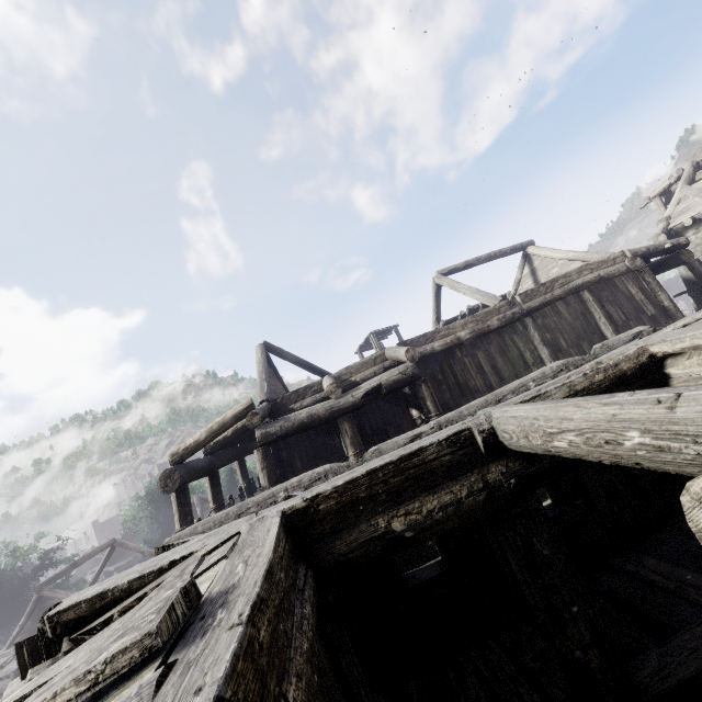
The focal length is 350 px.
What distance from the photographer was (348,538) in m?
3.24

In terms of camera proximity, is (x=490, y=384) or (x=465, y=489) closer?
(x=465, y=489)

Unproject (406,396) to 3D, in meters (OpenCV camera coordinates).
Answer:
(1.79, 1.47, 11.34)

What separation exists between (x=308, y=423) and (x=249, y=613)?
747cm

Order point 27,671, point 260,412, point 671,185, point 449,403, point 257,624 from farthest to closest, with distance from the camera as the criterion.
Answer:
point 671,185, point 449,403, point 260,412, point 27,671, point 257,624

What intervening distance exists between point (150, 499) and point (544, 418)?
47415 mm

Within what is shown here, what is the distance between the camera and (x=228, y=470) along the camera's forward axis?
50781 millimetres

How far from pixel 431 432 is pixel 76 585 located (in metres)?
41.5

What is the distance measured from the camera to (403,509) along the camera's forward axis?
3312 mm

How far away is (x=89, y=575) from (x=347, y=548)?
5821 centimetres

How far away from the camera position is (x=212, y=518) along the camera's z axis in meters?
5.25

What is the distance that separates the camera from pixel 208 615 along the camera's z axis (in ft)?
5.55

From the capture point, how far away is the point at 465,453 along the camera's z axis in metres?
3.46

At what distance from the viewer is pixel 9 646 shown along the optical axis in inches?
808

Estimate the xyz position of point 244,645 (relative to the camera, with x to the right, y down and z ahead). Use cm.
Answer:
(-42, 116, 138)

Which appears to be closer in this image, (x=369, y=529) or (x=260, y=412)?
(x=369, y=529)

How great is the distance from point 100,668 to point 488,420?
3.22m

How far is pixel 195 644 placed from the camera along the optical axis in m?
1.47

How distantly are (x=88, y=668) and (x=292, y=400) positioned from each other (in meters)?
9.88

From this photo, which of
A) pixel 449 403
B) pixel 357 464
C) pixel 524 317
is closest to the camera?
pixel 357 464

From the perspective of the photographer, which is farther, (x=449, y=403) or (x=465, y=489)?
(x=449, y=403)

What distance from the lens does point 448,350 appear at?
1180cm

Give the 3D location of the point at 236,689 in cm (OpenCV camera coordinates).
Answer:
(-39, 116, 120)
